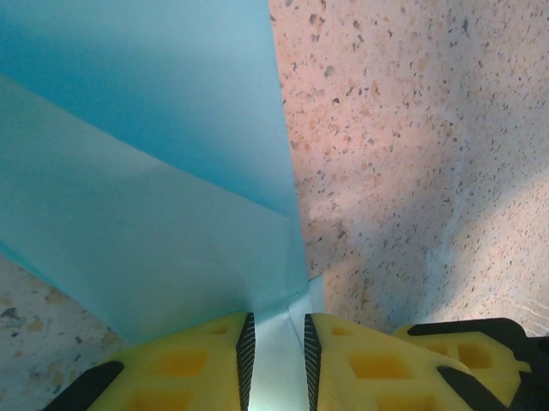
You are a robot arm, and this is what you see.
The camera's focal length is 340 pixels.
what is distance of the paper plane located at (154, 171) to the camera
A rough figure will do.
0.07m
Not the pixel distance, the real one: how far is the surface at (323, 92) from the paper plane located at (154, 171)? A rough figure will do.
0.05m
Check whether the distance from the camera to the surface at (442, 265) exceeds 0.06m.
Yes
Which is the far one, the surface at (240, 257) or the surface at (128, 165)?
The surface at (240, 257)
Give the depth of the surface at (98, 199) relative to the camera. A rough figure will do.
0.06m
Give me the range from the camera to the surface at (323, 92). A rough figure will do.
0.09m
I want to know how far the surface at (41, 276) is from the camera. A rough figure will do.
0.06m
